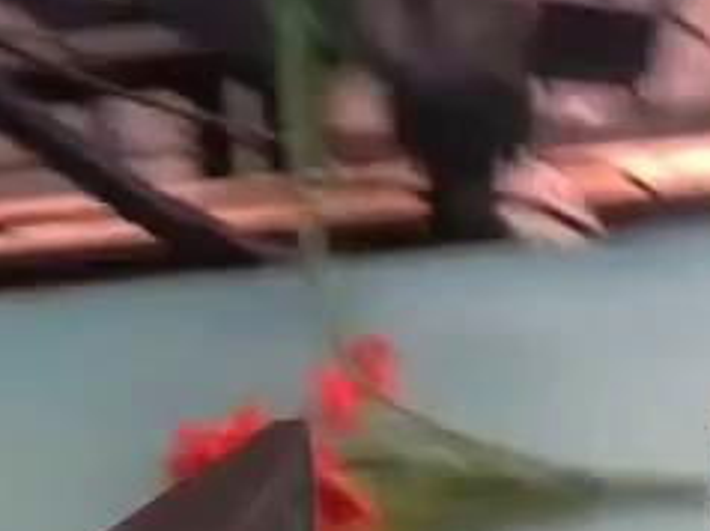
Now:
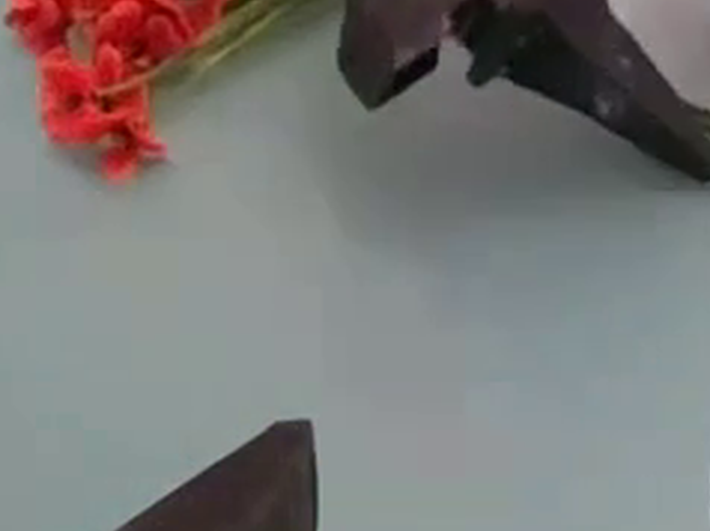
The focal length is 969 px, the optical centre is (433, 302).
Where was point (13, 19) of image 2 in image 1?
[168, 462]
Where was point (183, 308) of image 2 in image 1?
out of view
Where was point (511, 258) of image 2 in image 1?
out of view
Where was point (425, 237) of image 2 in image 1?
out of view
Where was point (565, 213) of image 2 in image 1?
out of view
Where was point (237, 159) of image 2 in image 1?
out of view
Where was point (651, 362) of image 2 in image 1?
out of view
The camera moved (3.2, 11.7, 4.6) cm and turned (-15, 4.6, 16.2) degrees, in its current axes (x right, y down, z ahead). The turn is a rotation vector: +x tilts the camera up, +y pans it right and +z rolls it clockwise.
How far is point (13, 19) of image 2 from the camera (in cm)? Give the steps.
Same point in image 1: (168, 462)
Lens distortion: small
With the camera's turn undone = (168, 462) rotated by (15, -4.6, -16.2) degrees = (109, 290)
Disparity in y = 290 − 19 = 271 px
Pixels from centre = 290 − 302 = -12 px
Depth = (focal length × move down − pixels from centre × move ahead) / disparity = (969 × 11.7 − (-12) × 4.6) / 271 = (11337.3 − (-55.2)) / 271 = 11392.5 / 271 = 42.0 cm
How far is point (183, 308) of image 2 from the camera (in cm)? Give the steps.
Same point in image 1: out of view, so can't triangulate
Depth ≈ 29.6 cm
